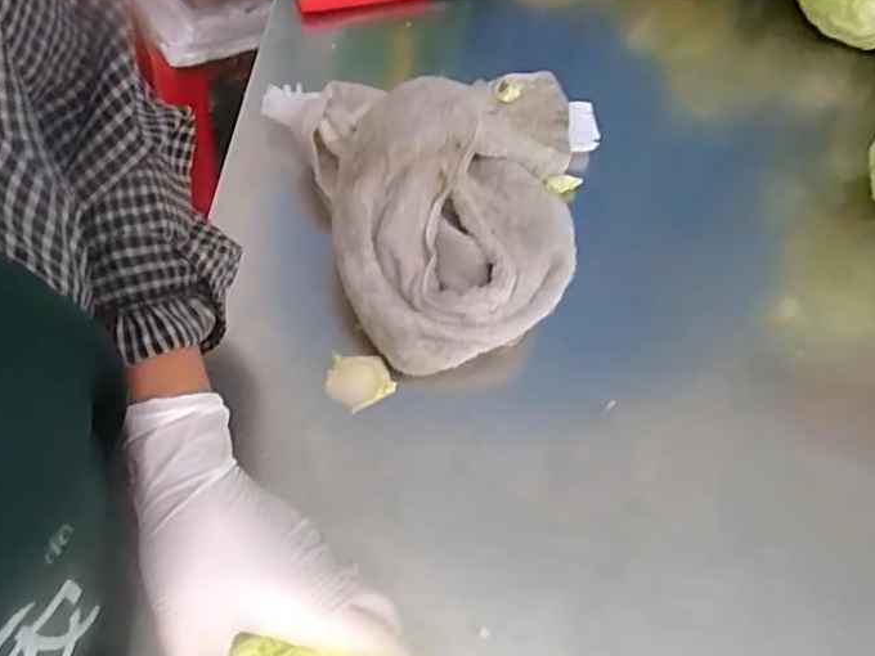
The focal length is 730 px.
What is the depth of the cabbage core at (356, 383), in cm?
47.7
